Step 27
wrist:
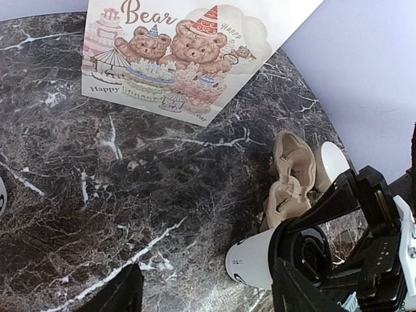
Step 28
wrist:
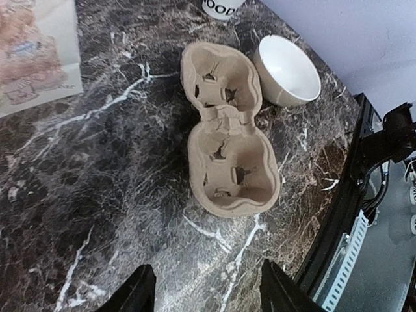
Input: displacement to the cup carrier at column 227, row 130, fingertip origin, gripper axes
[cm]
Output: right 2.4, up 1.6, forward 16.8
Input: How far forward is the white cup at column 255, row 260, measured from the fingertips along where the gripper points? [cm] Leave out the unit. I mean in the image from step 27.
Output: 9.4
